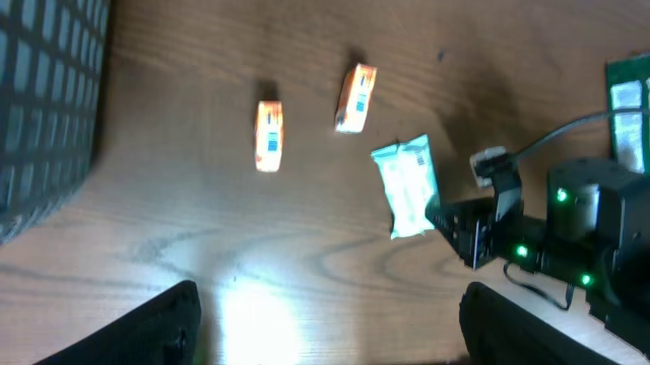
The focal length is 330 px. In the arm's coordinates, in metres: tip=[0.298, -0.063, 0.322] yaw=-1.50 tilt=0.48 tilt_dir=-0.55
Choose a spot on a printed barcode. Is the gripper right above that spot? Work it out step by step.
Printed barcode: at (362, 97)
Spot straight below the gripper: (248, 189)
Gap right in the image ≈ 0.126 m
Gap up in the image ≈ 0.111 m
Image right, in the arm's axes = (cos(yaw), sin(yaw)) = (cos(-1.50), sin(-1.50)) = (0.071, -0.997)
Image up, in the arm's axes = (-sin(yaw), cos(yaw)) = (0.997, 0.071)
Move = gap right × image right + gap up × image up = 0.126 × (0.071, -0.997) + 0.111 × (0.997, 0.071) = (0.120, -0.118) m
New position = tip + move = (0.298, -0.063) + (0.120, -0.118) = (0.418, -0.181) m
Length of the move = √(0.120² + (-0.118)²) = 0.168 m
Lined up (within 0.02 m)? 0.168 ≥ 0.02, so no
